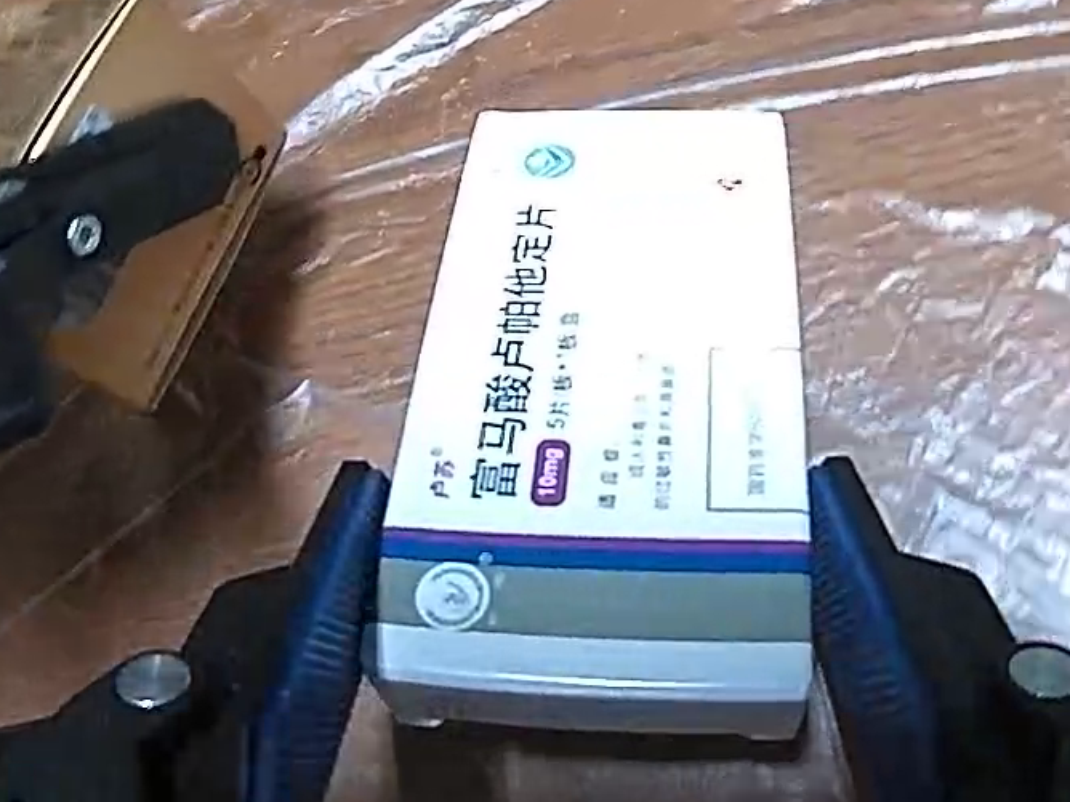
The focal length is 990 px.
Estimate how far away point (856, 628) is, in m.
0.09
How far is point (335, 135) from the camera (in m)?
0.20
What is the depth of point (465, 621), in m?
0.10
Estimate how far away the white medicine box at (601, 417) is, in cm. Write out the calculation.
Real size ≈ 4.7 cm
Endpoints: (407, 407), (805, 429)
Size in the image = √((805 − 407)² + (429 − 407)²) = 399 px
Depth = focal length × real size ÷ size in the image = 990 × 4.7 ÷ 399 = 11.7 cm
